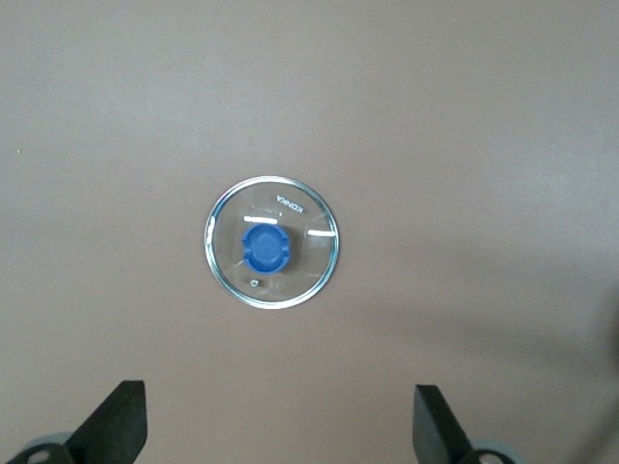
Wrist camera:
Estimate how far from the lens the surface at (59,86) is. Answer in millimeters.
Depth: 587 millimeters.
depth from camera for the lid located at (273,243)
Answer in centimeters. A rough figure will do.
Estimated at 53 centimeters.
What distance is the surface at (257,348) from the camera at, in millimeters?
About 611 millimeters from the camera.
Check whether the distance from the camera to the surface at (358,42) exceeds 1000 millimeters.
no
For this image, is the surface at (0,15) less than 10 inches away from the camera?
no
